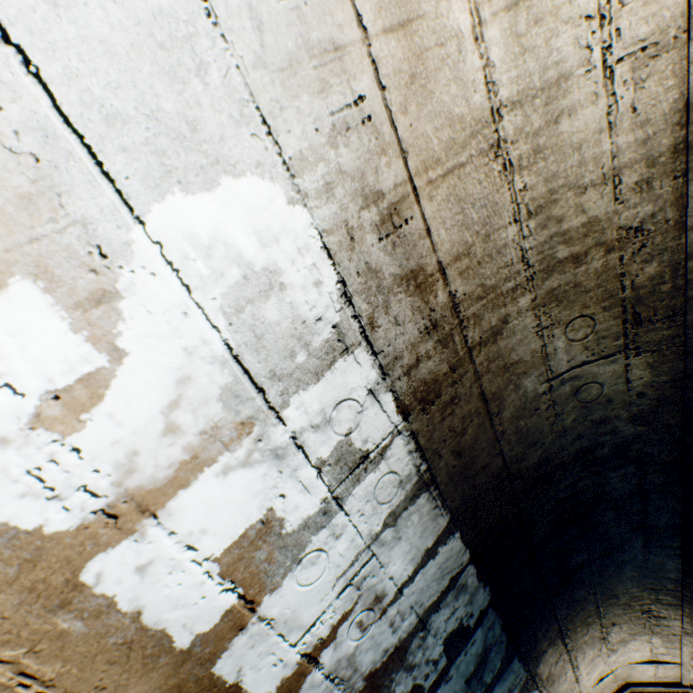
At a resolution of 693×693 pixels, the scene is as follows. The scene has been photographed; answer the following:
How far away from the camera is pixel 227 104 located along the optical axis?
2.32 ft

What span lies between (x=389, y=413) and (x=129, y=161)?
2.92 ft

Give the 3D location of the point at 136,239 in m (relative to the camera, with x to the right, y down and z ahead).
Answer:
(-0.40, -0.20, 0.66)

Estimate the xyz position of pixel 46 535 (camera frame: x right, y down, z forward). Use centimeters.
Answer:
(-56, 35, 65)

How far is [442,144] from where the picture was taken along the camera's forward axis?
988mm

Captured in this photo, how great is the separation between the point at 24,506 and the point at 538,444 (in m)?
1.74

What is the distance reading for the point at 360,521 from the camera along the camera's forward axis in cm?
110

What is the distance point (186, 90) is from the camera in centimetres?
67

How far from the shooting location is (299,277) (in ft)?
2.80

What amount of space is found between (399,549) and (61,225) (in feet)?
4.29

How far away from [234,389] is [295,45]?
77cm

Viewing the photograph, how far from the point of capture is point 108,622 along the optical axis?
0.74 metres

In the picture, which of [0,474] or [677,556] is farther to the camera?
[677,556]

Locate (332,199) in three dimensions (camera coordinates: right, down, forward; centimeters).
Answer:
(-3, -37, 87)

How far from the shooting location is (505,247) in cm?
117

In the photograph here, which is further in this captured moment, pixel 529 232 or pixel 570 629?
pixel 570 629

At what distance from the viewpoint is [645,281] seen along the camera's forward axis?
4.12 ft

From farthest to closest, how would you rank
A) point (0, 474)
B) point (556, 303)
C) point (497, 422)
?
point (497, 422), point (556, 303), point (0, 474)

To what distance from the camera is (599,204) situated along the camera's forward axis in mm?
1148

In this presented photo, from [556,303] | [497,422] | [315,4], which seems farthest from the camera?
[497,422]

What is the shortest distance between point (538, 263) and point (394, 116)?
0.70 metres

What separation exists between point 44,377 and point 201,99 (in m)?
0.59

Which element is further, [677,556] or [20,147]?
[677,556]
